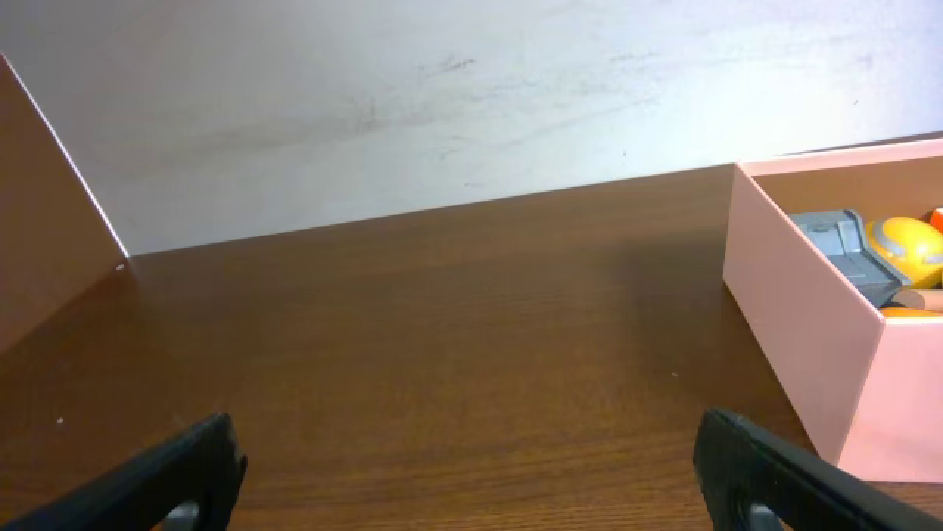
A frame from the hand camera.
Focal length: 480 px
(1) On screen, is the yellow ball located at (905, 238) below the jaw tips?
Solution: No.
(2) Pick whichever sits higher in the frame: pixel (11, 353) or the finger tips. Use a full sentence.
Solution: Pixel (11, 353) is higher in the frame.
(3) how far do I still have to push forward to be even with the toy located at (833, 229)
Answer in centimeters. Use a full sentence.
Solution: The approach depth from the fingertips to the toy located at (833, 229) is about 21.0 centimeters.
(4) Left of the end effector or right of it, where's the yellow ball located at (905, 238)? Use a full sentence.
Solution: From the hand's current position, the yellow ball located at (905, 238) is to the right.
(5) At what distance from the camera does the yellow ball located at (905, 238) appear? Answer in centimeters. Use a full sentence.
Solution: The camera's distance to the yellow ball located at (905, 238) comes out to 30.9 centimeters.
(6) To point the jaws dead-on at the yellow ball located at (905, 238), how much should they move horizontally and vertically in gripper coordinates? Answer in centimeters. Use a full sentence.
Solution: To line the gripper up with the yellow ball located at (905, 238) in its own frame, it should move 28.3 centimeters to the right and 4.7 centimeters down.
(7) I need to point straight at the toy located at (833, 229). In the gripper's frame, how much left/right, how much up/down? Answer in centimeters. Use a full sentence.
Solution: The sideways and vertical offset from the gripper's axis to the toy located at (833, 229) is 22.8 centimeters to the right and 3.9 centimeters down.
